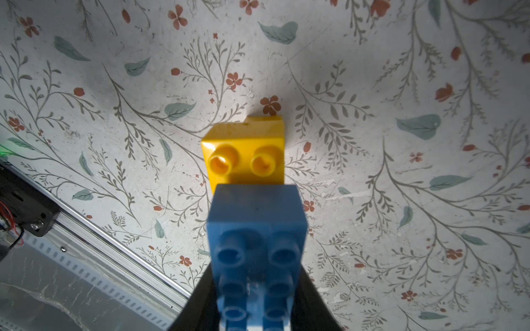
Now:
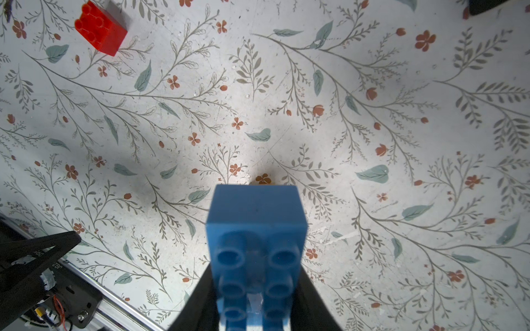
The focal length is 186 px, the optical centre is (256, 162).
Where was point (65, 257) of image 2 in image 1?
[6, 158]
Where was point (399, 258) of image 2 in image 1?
[403, 227]
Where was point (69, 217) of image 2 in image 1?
[1, 107]
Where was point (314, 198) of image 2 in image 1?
[331, 142]
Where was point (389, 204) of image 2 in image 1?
[420, 168]
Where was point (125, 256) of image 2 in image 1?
[83, 170]
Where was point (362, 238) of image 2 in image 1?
[372, 200]
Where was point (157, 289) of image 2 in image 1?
[124, 212]
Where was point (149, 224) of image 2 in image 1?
[112, 136]
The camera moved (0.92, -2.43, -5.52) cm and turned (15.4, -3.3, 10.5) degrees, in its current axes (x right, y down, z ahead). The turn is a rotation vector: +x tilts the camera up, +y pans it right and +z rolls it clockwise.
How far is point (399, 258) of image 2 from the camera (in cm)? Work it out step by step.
Same point in image 1: (403, 227)
Lens distortion: small, but non-square pixels can throw off triangulation
Depth by eye ≈ 22.0 cm
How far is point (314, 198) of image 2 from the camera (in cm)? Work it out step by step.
Same point in image 1: (331, 142)
Lens distortion: small
Without the rotation = (331, 142) rotated by (-15.4, 3.3, -10.5) degrees = (343, 177)
Parallax in x = 343 - 314 = 29 px
Pixels from centre = 343 - 256 = 87 px
Depth = (focal length · move right - pixels from centre · move ahead) / parallax = (186 · 0.92 - 87 · (-5.52)) / 29 = (171.12 - (-480.24)) / 29 = 651.36 / 29 = 22.5 cm
